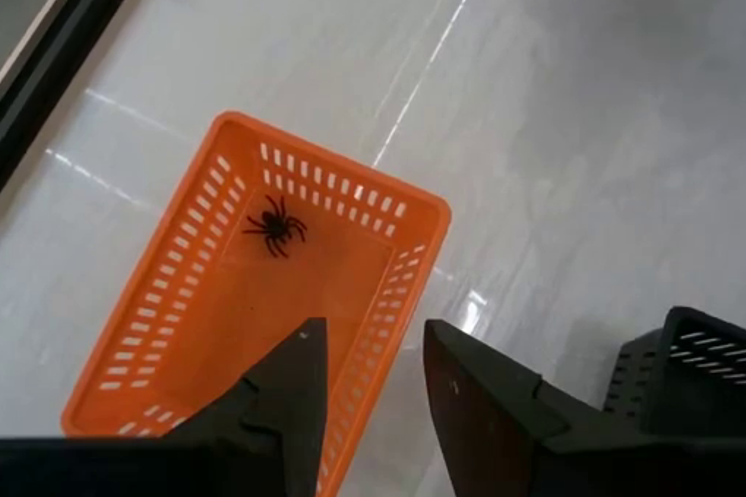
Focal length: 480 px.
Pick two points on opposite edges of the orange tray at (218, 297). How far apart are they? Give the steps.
Physical span ≈ 11.3 cm
Opposite edges: (137, 266), (386, 372)
Span in the image = sqrt((386 - 137)^2 + (372 - 266)^2) = 271 px
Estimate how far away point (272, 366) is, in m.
0.080
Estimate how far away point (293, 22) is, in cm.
28.3
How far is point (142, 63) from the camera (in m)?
0.279
